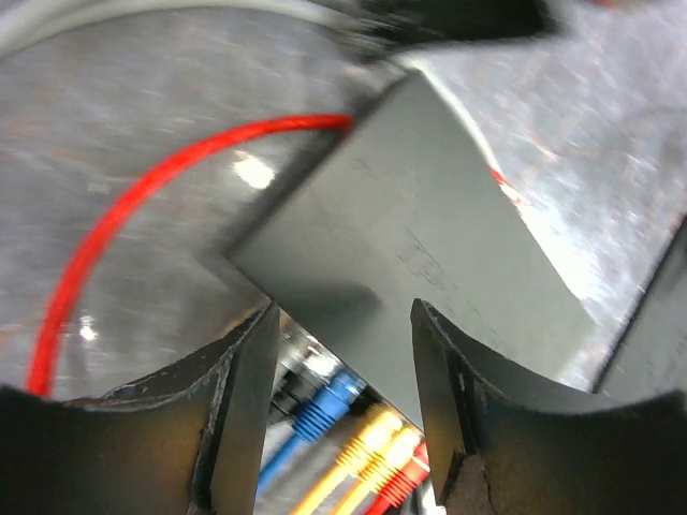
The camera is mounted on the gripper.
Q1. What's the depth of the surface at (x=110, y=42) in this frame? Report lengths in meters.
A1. 0.140 m

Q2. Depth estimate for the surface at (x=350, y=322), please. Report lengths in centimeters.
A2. 16.1 cm

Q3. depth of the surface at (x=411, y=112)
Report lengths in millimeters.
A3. 158 mm

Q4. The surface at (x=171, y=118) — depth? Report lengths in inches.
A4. 5.9 in

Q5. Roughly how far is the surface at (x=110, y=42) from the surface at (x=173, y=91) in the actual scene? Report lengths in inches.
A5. 0.9 in

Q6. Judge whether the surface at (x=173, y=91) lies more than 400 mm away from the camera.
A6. no

